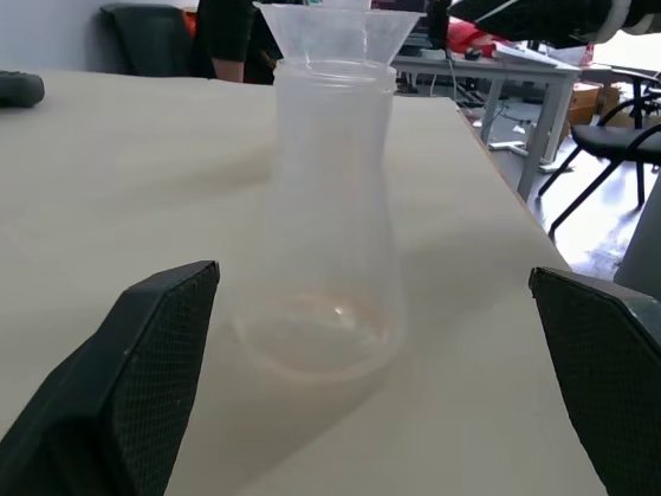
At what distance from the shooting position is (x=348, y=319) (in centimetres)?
24.1

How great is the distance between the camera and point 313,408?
19.0cm

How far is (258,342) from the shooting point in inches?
8.72

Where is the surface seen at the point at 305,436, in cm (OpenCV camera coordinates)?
(-1.0, 7.2, 17.7)

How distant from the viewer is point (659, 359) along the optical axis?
0.204 feet

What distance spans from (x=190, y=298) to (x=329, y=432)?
11.6 centimetres

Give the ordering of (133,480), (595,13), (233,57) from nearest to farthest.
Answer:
(133,480) → (595,13) → (233,57)

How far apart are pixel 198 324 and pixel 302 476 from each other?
98 millimetres

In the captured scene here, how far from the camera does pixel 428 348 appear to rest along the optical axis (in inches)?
8.93

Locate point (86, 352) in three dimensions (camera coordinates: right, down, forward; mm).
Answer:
(-33, 14, 63)

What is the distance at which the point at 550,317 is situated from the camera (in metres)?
0.094

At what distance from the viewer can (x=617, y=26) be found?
33.4 cm

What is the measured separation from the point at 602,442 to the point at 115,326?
7.7 centimetres

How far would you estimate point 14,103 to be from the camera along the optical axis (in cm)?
58.1

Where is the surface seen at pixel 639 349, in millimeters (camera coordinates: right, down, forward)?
(44, 15, 66)

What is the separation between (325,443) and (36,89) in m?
0.614

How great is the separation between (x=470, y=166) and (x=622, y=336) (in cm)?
44.5

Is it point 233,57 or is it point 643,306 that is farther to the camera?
point 233,57

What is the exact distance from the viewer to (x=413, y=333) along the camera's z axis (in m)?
0.235

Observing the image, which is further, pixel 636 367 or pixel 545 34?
pixel 545 34

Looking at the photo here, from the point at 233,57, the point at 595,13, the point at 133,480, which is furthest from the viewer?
the point at 233,57

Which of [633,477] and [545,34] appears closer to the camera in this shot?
[633,477]
